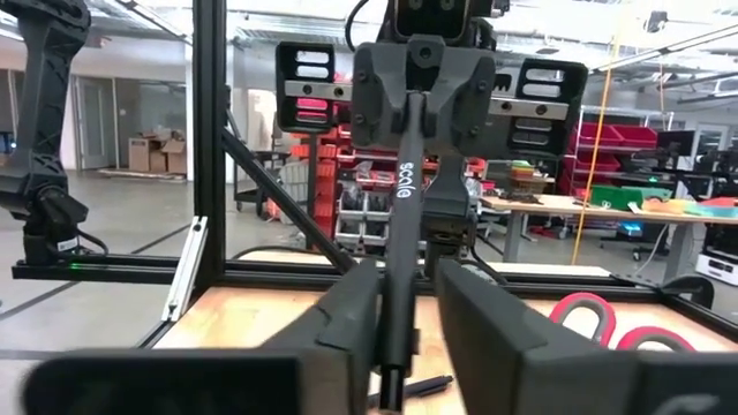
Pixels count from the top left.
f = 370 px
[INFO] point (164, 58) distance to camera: 468.2 centimetres
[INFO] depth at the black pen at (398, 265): 10.1 centimetres
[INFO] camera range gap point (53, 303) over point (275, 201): 154.7 centimetres
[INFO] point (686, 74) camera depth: 433.1 centimetres
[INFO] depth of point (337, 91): 23.4 centimetres
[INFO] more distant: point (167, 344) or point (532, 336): point (167, 344)
